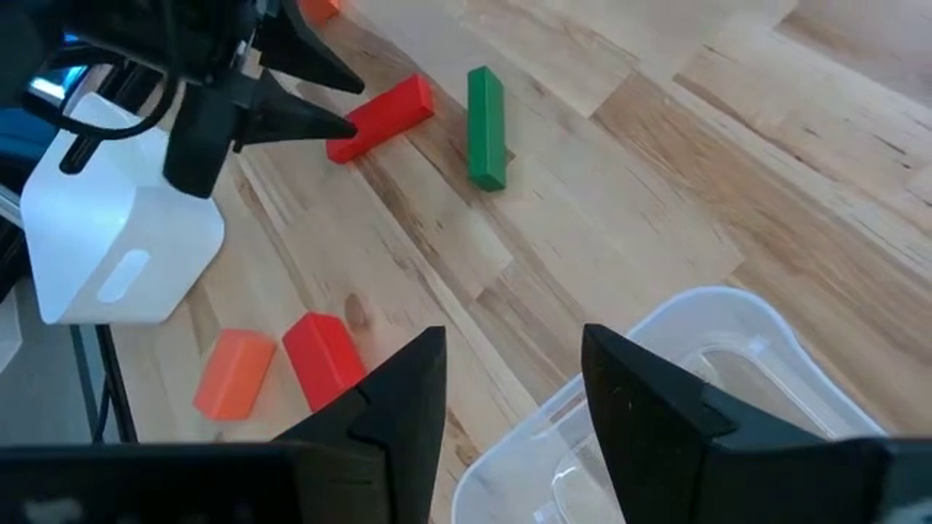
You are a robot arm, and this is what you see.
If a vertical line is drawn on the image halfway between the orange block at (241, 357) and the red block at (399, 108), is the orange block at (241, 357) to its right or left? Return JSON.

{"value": "left"}

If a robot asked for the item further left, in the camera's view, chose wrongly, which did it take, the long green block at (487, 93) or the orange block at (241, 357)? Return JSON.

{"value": "the long green block"}

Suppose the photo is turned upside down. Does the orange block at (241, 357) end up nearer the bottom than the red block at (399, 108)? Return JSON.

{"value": "no"}

